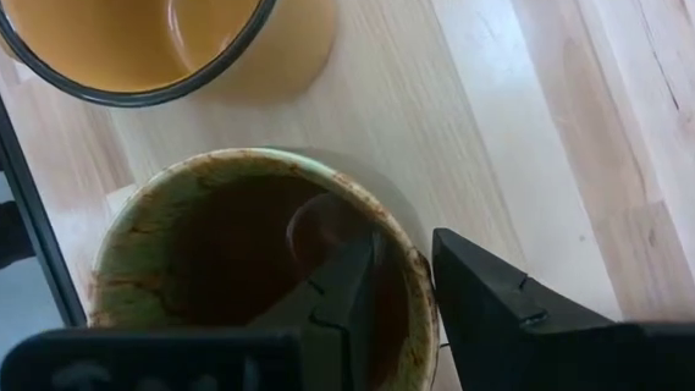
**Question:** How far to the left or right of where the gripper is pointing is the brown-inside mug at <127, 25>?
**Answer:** left 122 mm

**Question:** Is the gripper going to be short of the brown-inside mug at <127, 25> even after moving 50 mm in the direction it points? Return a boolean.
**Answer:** true

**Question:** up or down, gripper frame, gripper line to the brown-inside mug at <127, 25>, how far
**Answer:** up 56 mm

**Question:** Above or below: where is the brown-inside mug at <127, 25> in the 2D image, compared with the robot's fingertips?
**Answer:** above

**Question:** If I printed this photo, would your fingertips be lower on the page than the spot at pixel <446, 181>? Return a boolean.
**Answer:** true

